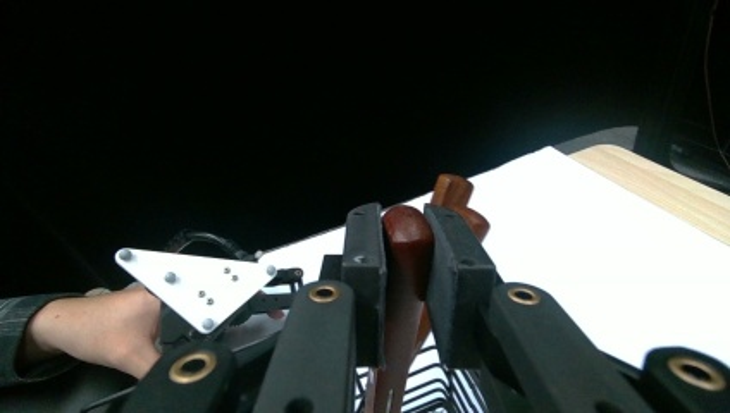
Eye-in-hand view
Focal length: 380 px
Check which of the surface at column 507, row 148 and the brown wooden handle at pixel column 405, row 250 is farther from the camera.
The surface at column 507, row 148
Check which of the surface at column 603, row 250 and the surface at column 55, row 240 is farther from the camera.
The surface at column 55, row 240
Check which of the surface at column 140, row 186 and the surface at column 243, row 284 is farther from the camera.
The surface at column 140, row 186
